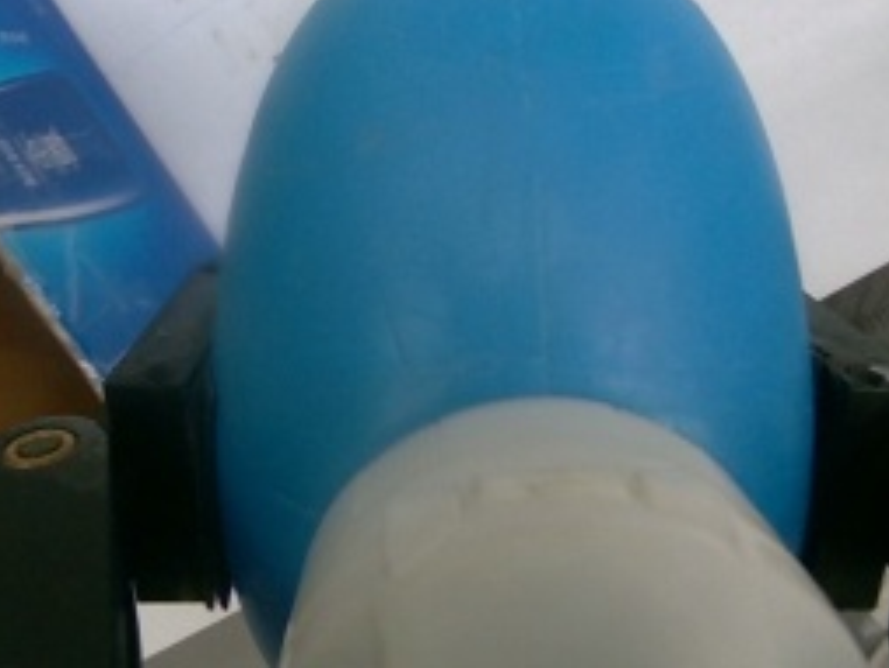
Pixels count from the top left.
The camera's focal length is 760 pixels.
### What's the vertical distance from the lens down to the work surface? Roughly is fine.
The camera is at 390 mm.

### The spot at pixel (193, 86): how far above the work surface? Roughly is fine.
It's 0 mm up.

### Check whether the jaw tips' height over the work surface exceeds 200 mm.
yes

